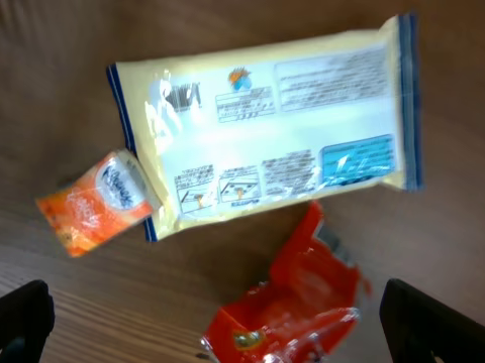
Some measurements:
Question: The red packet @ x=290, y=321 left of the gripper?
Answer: no

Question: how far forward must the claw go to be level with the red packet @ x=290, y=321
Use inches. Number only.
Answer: 4

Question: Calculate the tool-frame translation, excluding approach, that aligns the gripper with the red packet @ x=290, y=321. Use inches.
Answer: right 2; down 5

